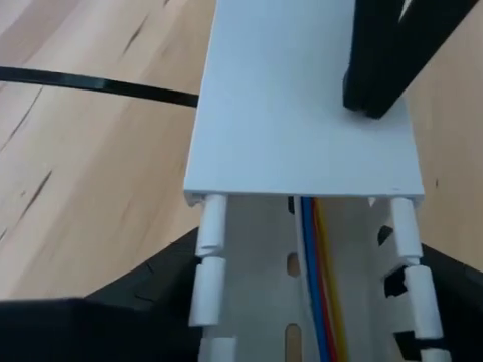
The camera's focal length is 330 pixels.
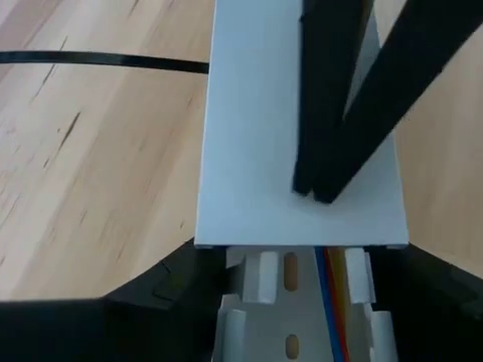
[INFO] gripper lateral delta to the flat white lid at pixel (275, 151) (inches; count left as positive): 0.3
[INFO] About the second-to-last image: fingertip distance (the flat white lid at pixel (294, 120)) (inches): 1.7
